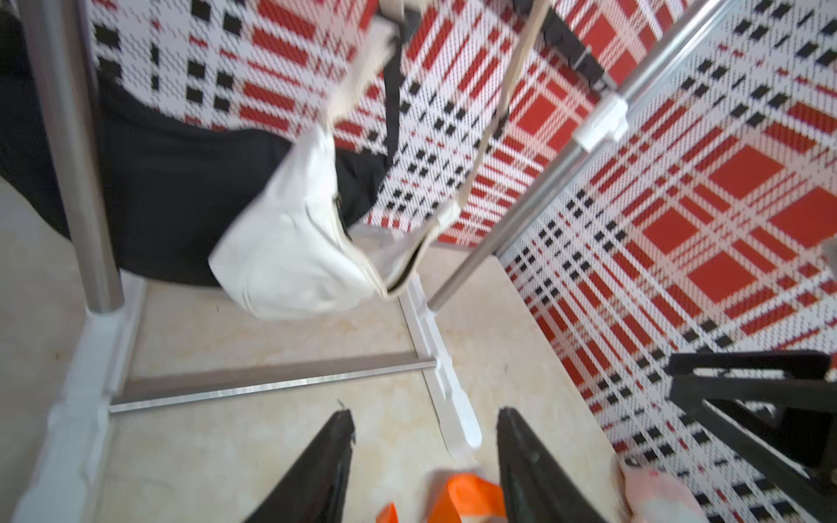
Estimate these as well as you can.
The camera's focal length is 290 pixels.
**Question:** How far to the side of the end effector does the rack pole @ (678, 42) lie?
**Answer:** I'd say 23.3 centimeters to the right.

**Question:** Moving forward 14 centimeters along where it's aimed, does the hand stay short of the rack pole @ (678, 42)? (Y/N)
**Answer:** Y

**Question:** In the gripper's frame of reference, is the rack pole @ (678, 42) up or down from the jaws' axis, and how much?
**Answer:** You'd move 13.2 centimeters up.

